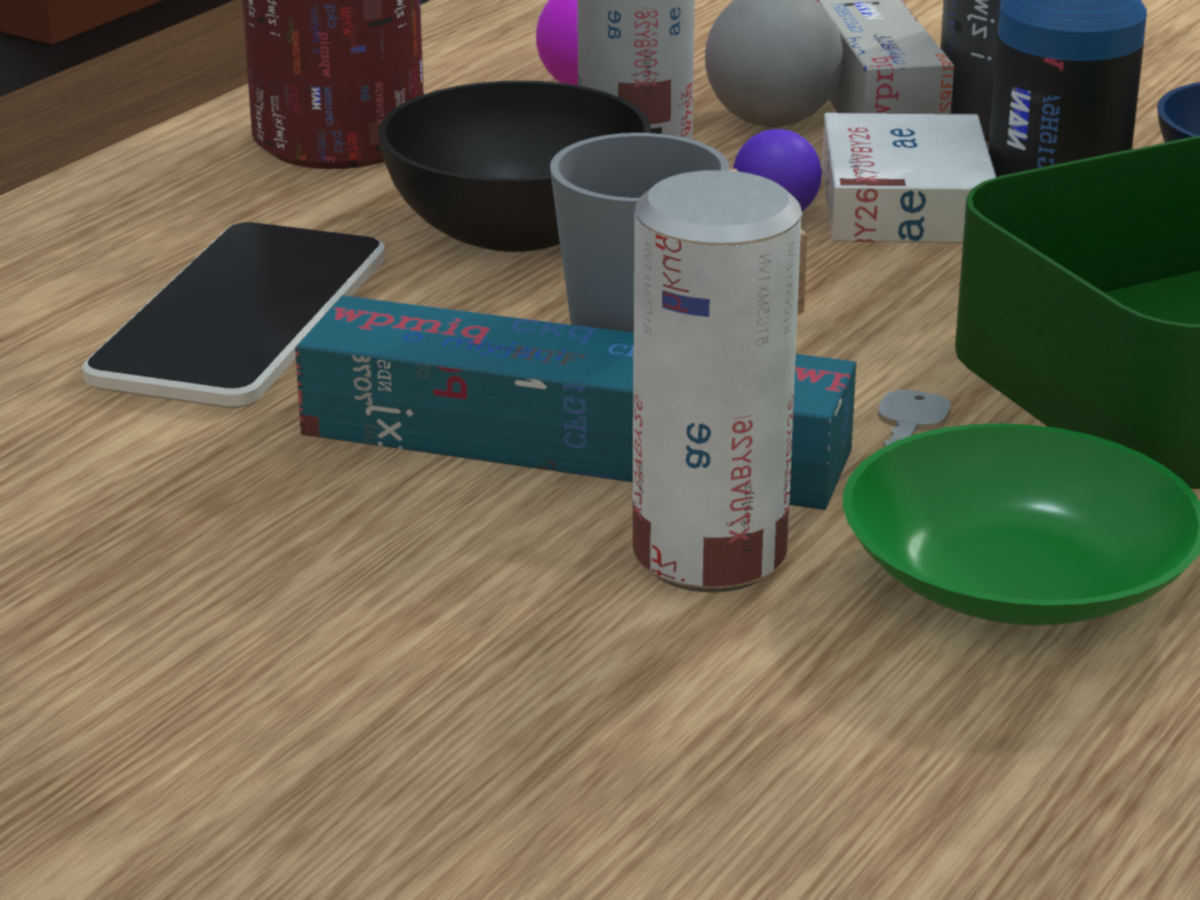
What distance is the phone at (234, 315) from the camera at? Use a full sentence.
The range from the camera to the phone at (234, 315) is 1000 millimetres.

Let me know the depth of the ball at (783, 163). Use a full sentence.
In this image, the depth of the ball at (783, 163) is roughly 1080 millimetres.

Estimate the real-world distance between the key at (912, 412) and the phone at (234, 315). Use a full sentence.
The estimated distance from the phone at (234, 315) to the key at (912, 412) is 277 millimetres.

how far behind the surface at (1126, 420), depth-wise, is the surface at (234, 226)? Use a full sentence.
Seen from the camera, the surface at (234, 226) lies further off than the surface at (1126, 420) by about 189 millimetres.

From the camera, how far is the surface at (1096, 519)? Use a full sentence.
The surface at (1096, 519) is at a depth of 859 millimetres.

